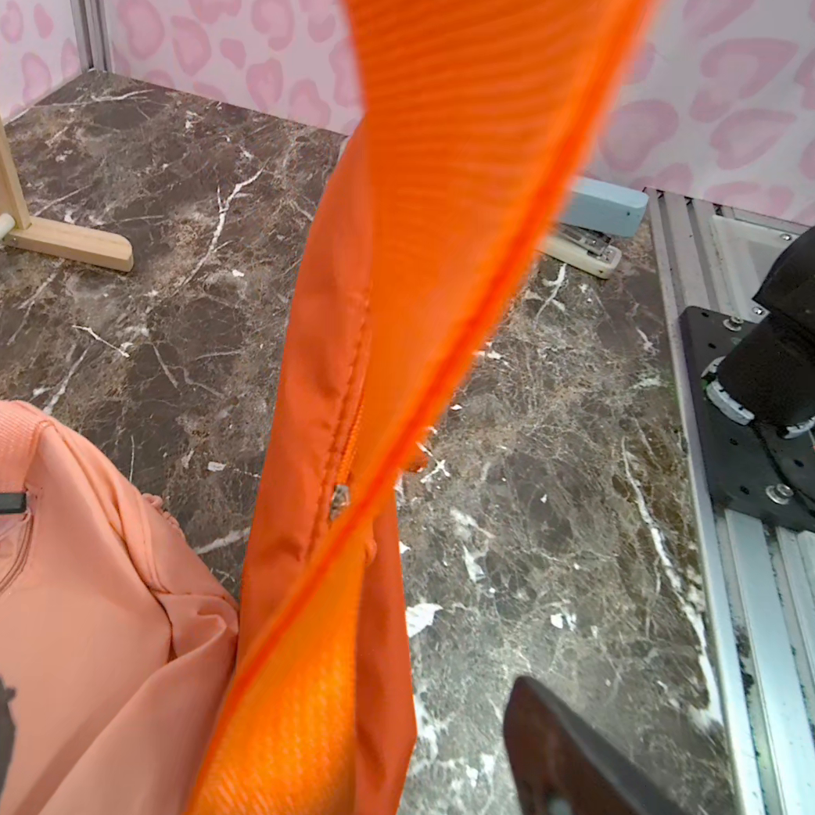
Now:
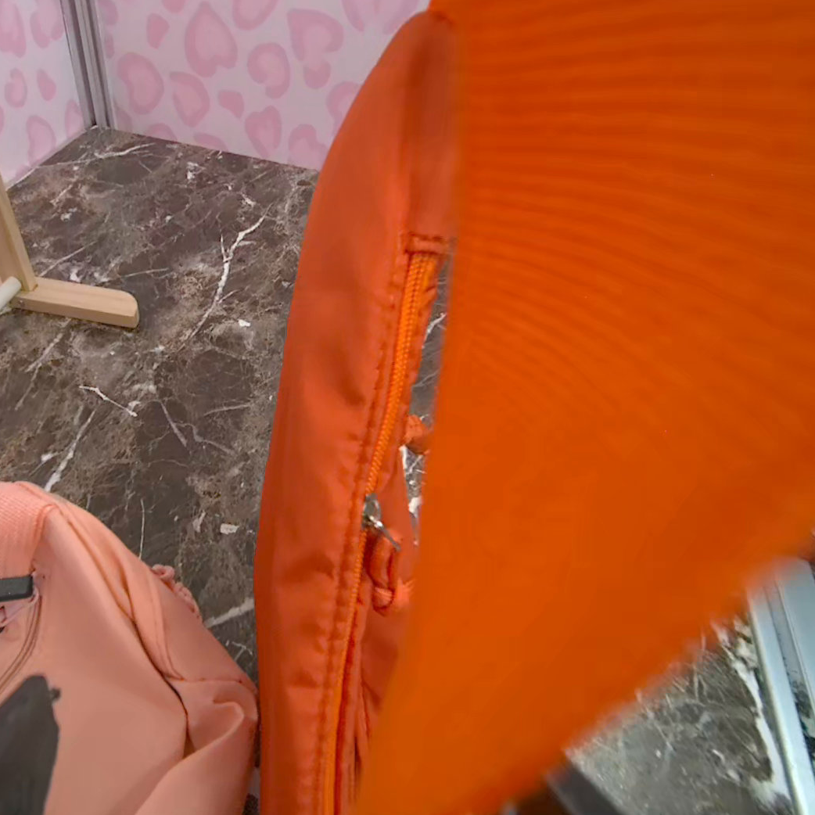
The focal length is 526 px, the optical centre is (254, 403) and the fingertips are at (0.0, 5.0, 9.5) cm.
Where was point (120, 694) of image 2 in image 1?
[106, 606]
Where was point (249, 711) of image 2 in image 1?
[230, 624]
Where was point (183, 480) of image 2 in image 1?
[173, 420]
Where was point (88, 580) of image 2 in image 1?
[82, 497]
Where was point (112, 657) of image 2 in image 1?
[102, 571]
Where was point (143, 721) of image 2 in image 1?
[128, 631]
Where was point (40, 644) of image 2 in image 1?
[31, 561]
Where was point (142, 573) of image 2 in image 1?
[134, 497]
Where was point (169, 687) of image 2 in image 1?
[155, 601]
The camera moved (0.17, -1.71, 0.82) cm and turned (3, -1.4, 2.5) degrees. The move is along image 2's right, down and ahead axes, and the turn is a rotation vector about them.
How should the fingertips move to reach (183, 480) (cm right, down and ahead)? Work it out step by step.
In image 1: (173, 420)
Lens distortion: small, but non-square pixels can throw off triangulation
Estimated depth ≈ 35.6 cm
Right of the camera ≈ -4.8 cm
Down from the camera ≈ 4.9 cm
From the fingertips = (right, down, depth) - fingertips = (-4.8, 4.9, 35.6) - (0.0, 5.0, 9.5) = (-4.8, -0.1, 26.1) cm
Is that point where the fingertips would close? no
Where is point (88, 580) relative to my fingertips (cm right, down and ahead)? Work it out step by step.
In image 1: (82, 497)
Lens distortion: small, but non-square pixels can throw off triangulation
Estimated depth ≈ 22.6 cm
Right of the camera ≈ -7.1 cm
Down from the camera ≈ 7.1 cm
From the fingertips = (right, down, depth) - fingertips = (-7.1, 7.1, 22.6) - (0.0, 5.0, 9.5) = (-7.1, 2.1, 13.1) cm
Is that point where the fingertips would close? no
